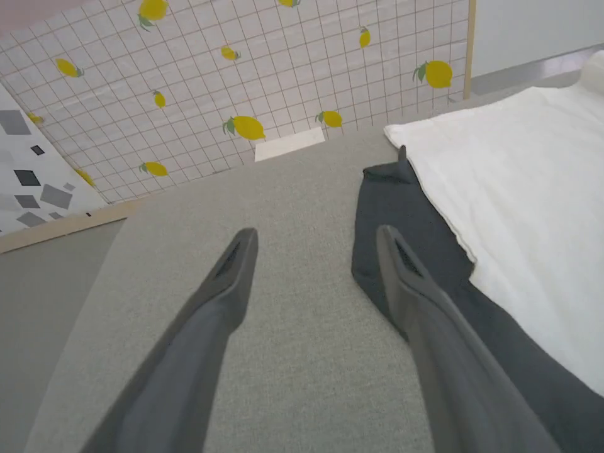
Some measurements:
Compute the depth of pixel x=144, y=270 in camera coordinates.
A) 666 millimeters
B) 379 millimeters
B)
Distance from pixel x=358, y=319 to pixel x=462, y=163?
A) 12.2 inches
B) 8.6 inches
B)
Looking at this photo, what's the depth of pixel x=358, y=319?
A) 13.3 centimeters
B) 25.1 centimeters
B)
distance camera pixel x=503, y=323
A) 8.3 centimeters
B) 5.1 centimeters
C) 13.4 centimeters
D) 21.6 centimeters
D)
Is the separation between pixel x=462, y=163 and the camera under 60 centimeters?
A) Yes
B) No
A)
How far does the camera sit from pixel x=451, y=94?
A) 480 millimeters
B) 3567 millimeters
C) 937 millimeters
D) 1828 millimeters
C)
